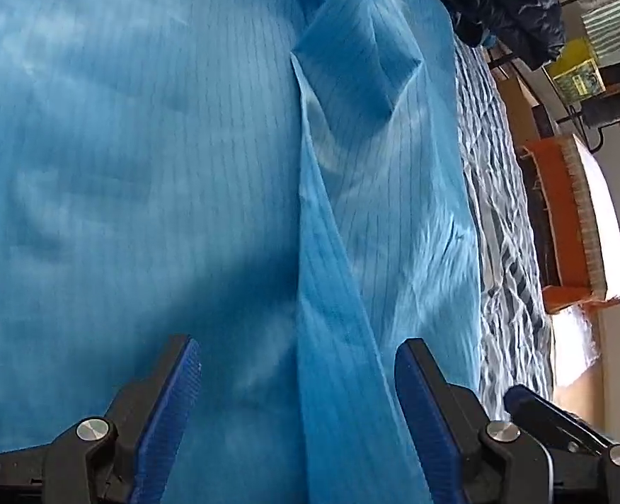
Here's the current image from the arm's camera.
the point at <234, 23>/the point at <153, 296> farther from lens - The point at <234, 23>.
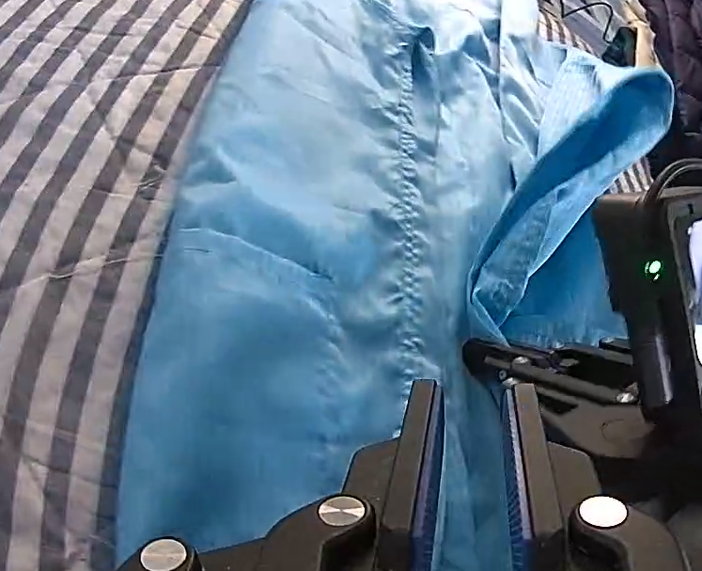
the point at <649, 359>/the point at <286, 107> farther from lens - The point at <286, 107>.
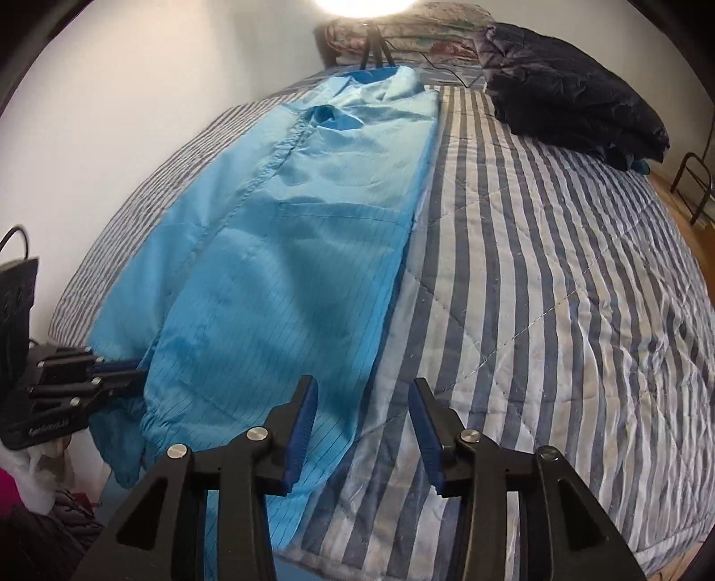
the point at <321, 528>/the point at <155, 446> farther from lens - The point at <155, 446>.
